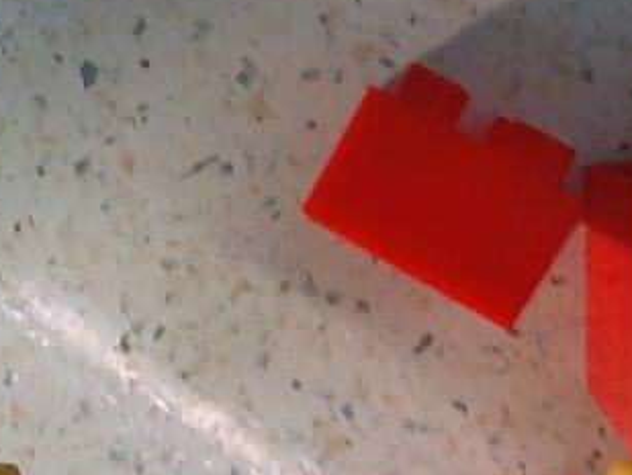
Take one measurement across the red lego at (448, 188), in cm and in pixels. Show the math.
Actual size ≈ 3.1 cm
Edges: (345, 131), (558, 249)
Apparent size = √((558 - 345)² + (249 - 131)²) = 244 px
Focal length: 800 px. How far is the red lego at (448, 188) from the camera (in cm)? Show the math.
Distance from the camera = focal length · actual size / apparent size = 800 · 3.1 / 244 = 10.2 cm
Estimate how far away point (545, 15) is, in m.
0.13
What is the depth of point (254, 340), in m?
0.14
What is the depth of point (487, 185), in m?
0.10
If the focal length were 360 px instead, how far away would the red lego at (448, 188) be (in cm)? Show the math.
Distance from the camera = focal length · actual size / apparent size = 360 · 3.1 / 244 = 4.6 cm
